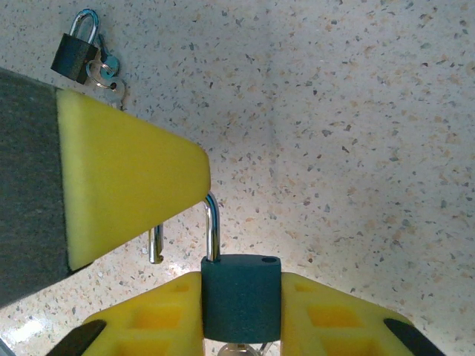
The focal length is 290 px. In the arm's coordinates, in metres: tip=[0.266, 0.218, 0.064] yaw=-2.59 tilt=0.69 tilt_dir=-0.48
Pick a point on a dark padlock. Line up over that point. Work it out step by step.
Dark padlock: pixel (241, 297)
Spot straight below the gripper: (242, 288)
Error right in the image: about 0.003 m
Error up in the image: about -0.001 m
Image right, in the arm's axes = (cos(yaw), sin(yaw)) = (cos(-2.59), sin(-2.59)) = (-0.852, -0.524)
Image up, in the arm's axes = (-sin(yaw), cos(yaw)) = (0.524, -0.852)
Move = error right * image right + error up * image up = 0.003 * (-0.852, -0.524) + (-0.001) * (0.524, -0.852) = (-0.003, -0.001) m
New position = tip + move = (0.266, 0.218) + (-0.003, -0.001) = (0.263, 0.217) m
Length of the move = sqrt((-0.003)^2 + (-0.001)^2) = 0.003 m
Lined up before moving (within 0.02 m)? 0.003 < 0.02, so yes
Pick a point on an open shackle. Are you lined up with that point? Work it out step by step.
Open shackle: pixel (213, 226)
Spot straight below the gripper: (242, 288)
Error right in the image: about -0.005 m
Error up in the image: about 0.020 m
Image right, in the arm's axes = (cos(yaw), sin(yaw)) = (cos(-2.59), sin(-2.59)) = (-0.852, -0.524)
Image up, in the arm's axes = (-sin(yaw), cos(yaw)) = (0.524, -0.852)
Move = error right * image right + error up * image up = -0.005 * (-0.852, -0.524) + 0.020 * (0.524, -0.852) = (0.015, -0.014) m
New position = tip + move = (0.266, 0.218) + (0.015, -0.014) = (0.281, 0.204) m
Length of the move = sqrt(0.015^2 + (-0.014)^2) = 0.021 m
Lined up (within 0.02 m)? 0.021 >= 0.02, so no
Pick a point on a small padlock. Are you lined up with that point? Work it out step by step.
Small padlock: pixel (71, 55)
Spot straight below the gripper: (242, 288)
Error right in the image: about -0.143 m
Error up in the image: about 0.135 m
Image right, in the arm's axes = (cos(yaw), sin(yaw)) = (cos(-2.59), sin(-2.59)) = (-0.852, -0.524)
Image up, in the arm's axes = (-sin(yaw), cos(yaw)) = (0.524, -0.852)
Move = error right * image right + error up * image up = -0.143 * (-0.852, -0.524) + 0.135 * (0.524, -0.852) = (0.193, -0.040) m
New position = tip + move = (0.266, 0.218) + (0.193, -0.040) = (0.459, 0.178) m
Length of the move = sqrt(0.193^2 + (-0.040)^2) = 0.197 m
Lined up (within 0.02 m)? 0.197 >= 0.02, so no
